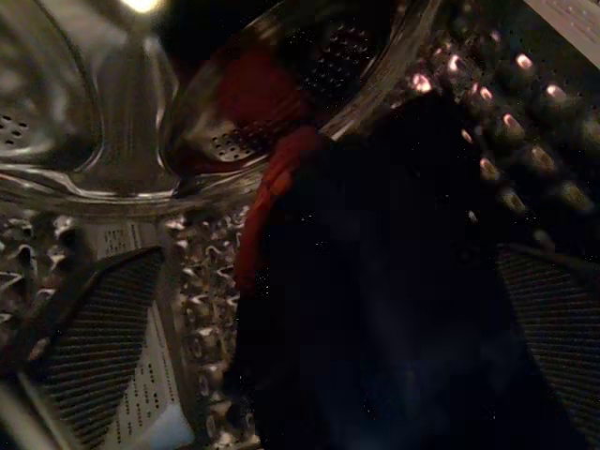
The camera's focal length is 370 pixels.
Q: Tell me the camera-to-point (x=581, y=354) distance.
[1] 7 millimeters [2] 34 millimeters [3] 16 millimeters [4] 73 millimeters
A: 4
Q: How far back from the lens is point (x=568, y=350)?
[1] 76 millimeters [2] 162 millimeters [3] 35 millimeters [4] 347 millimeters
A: 1
